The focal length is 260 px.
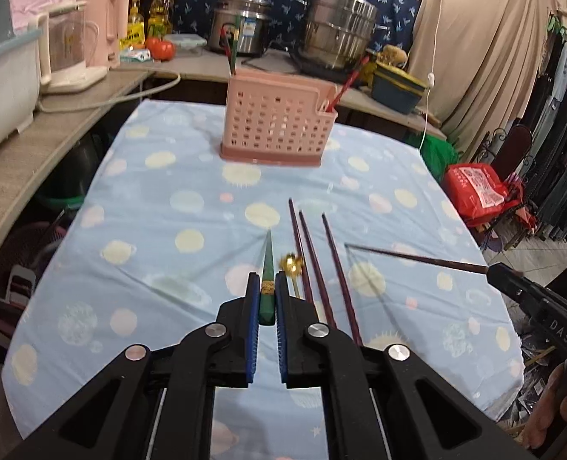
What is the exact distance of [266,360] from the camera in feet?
0.746

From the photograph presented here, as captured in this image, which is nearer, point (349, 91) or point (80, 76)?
point (80, 76)

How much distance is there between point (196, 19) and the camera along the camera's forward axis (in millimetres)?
915

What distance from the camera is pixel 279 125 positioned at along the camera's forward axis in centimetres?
39.3

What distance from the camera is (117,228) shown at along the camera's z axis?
27.8cm

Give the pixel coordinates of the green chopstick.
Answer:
(268, 276)

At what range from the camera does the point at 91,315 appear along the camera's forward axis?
0.662 feet

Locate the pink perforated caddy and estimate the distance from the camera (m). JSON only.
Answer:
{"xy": [277, 123], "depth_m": 0.388}

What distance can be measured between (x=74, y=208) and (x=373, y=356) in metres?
0.654

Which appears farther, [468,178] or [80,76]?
[468,178]

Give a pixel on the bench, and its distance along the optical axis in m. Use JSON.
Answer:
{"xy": [148, 208], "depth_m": 0.313}

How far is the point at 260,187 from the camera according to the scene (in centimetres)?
39.3

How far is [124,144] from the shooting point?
395mm

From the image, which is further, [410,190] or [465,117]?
[465,117]

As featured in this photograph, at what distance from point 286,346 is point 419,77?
1423 mm

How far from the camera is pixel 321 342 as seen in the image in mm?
72

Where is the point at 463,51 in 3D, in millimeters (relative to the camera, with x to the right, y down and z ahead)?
(940, -872, 855)

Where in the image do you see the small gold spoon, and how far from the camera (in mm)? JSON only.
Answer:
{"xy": [292, 264], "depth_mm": 302}

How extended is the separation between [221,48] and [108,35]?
0.493m

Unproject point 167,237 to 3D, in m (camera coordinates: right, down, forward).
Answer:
(-0.138, 0.010, 0.292)

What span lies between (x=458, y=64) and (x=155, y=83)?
1396 mm
